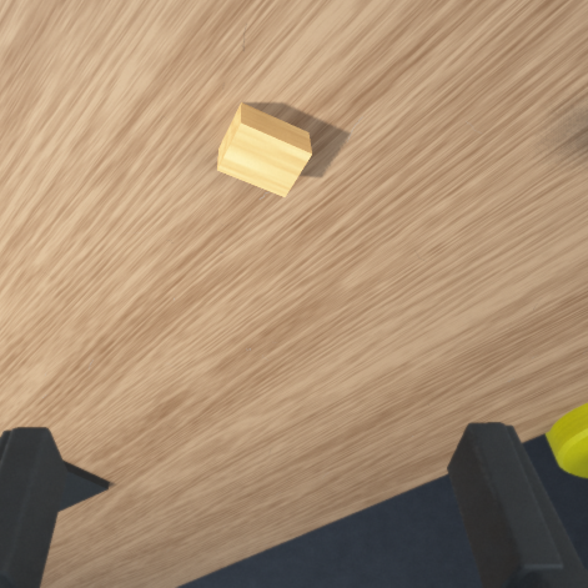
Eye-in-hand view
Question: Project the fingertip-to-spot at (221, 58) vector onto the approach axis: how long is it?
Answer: Counting only the direction the gripper points, the spot at (221, 58) is ahead of the jaw tips by 15.7 centimetres.

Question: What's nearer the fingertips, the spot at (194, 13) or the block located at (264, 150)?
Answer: Considering the spot at (194, 13) and the block located at (264, 150), the one nearest the gripper tips turns out to be the block located at (264, 150).

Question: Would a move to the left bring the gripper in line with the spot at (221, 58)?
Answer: Yes.

